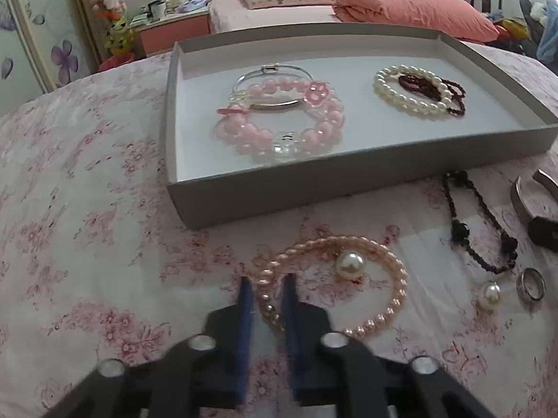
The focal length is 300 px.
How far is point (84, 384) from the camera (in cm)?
5.4
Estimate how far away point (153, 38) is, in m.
1.504
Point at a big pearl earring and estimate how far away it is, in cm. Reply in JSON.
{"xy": [349, 264], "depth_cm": 13.0}
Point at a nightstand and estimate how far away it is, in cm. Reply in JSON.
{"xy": [160, 36], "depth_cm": 150.7}
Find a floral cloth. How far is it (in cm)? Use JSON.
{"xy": [50, 257], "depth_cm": 14.3}
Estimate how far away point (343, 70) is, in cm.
25.1
